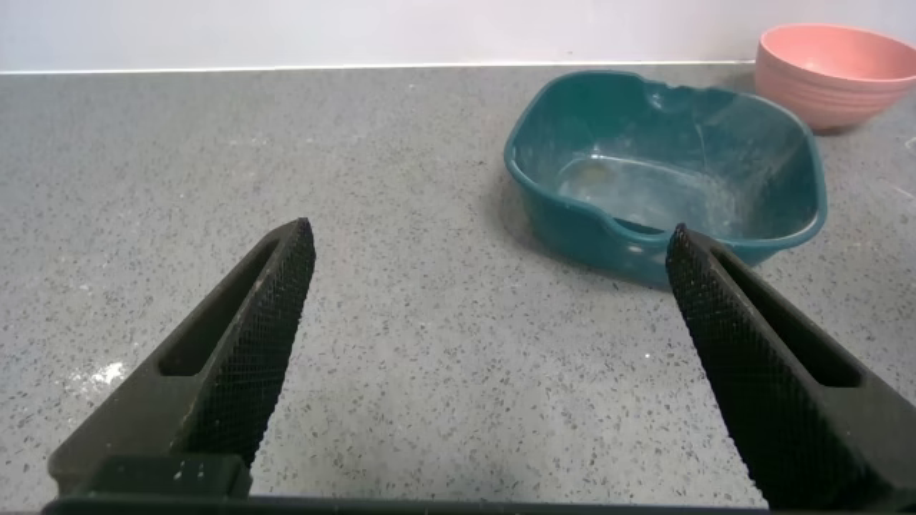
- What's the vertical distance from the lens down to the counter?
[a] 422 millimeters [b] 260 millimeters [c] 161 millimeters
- b
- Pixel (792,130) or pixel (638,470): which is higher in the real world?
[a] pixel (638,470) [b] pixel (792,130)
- b
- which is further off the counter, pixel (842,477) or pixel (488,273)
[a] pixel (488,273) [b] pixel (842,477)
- b
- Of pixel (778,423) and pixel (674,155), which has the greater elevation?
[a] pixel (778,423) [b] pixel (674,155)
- a
